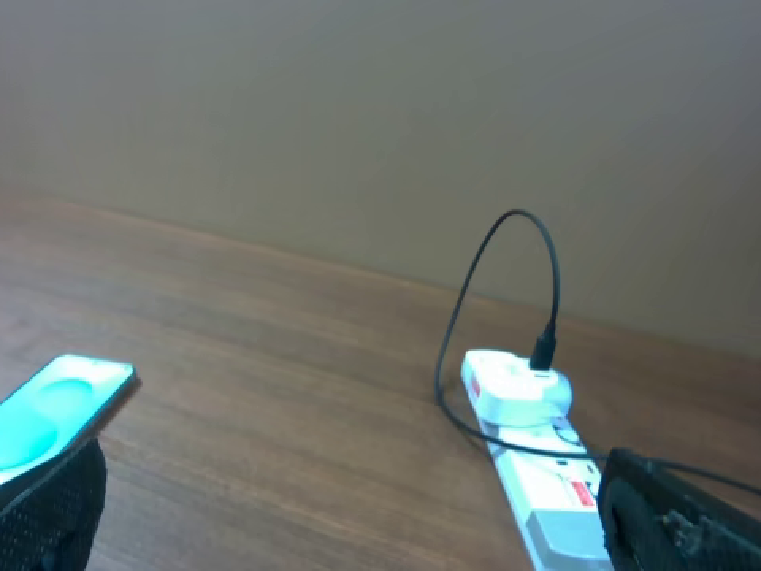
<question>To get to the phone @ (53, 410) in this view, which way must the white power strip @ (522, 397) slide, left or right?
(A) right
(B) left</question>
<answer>B</answer>
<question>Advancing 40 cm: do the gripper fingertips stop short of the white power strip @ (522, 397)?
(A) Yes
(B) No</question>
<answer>B</answer>
